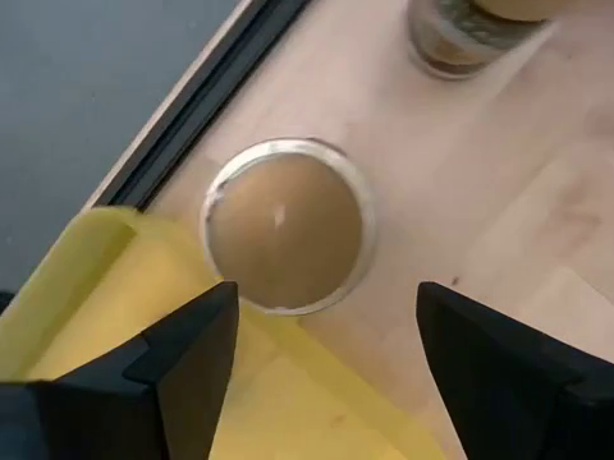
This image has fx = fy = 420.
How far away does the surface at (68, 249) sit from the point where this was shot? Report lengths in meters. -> 0.188 m
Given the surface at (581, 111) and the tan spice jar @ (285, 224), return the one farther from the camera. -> The surface at (581, 111)
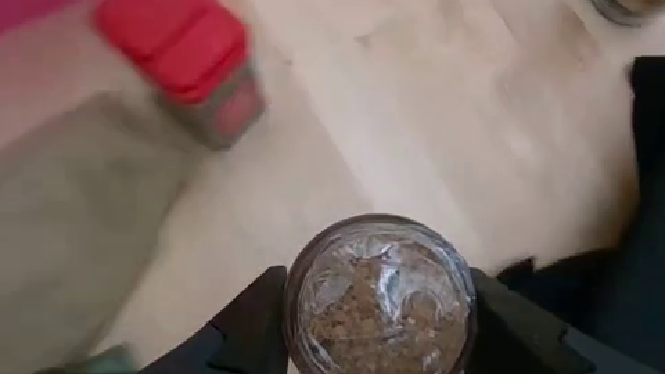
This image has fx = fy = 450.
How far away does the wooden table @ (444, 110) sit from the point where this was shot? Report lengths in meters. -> 0.287 m
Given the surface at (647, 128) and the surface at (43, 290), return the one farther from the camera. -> The surface at (647, 128)
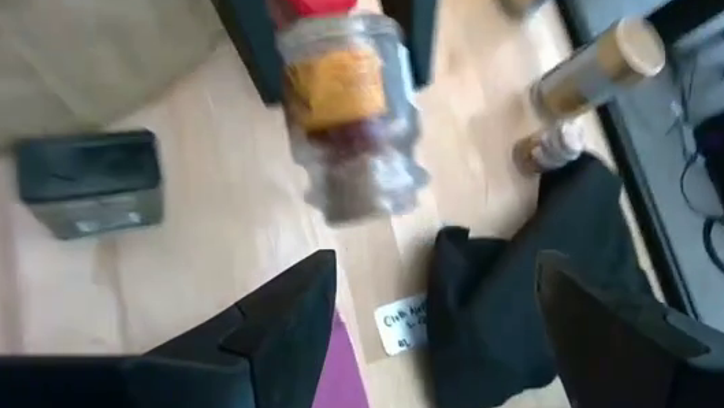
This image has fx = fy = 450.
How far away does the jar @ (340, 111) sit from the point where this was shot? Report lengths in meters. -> 0.121 m
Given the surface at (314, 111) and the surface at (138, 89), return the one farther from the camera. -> The surface at (138, 89)
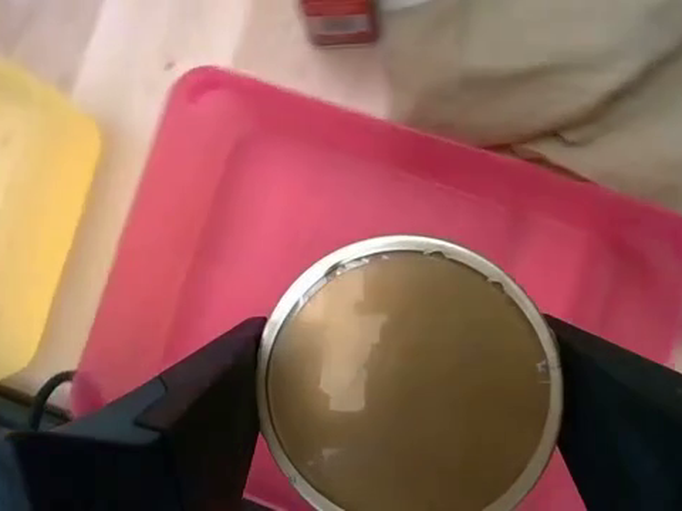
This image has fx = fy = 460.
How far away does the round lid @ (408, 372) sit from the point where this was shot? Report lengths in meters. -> 0.085 m
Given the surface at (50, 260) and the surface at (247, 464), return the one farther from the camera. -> The surface at (50, 260)
